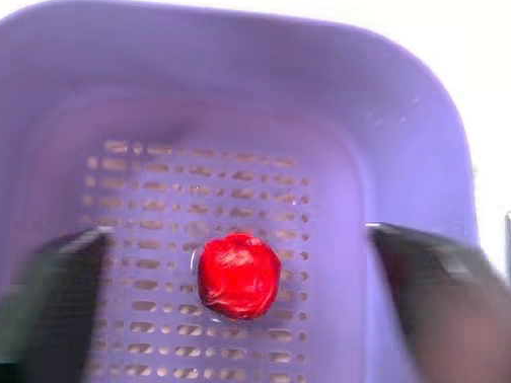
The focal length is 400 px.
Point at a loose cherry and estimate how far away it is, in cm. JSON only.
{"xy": [237, 277], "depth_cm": 14.3}
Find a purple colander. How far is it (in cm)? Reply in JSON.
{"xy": [184, 82], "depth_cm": 15.3}
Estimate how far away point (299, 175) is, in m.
0.167
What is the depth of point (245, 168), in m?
0.166
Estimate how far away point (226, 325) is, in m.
0.153
